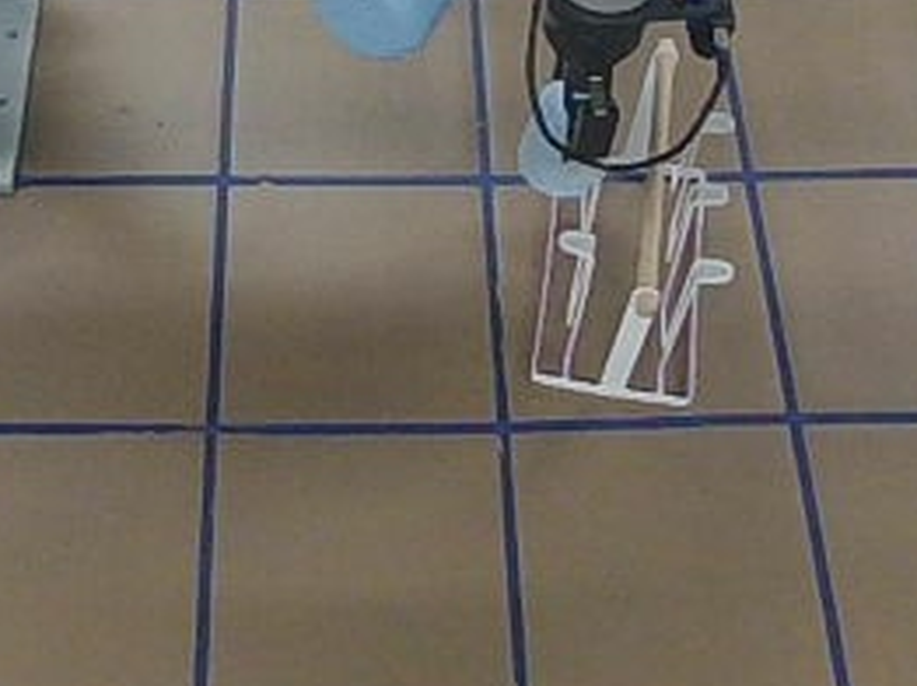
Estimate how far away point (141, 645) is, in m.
0.977
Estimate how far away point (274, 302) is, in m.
1.119
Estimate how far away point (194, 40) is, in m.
1.260
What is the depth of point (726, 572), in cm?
100.0
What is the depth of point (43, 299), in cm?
112.1
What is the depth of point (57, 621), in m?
0.985
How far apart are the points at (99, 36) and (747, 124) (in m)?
0.624
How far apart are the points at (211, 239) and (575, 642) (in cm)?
45.7
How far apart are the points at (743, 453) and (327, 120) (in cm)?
47.4
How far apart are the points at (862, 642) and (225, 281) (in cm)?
58.3
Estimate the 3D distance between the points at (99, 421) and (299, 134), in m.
0.325
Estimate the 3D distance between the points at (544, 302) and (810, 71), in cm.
36.6
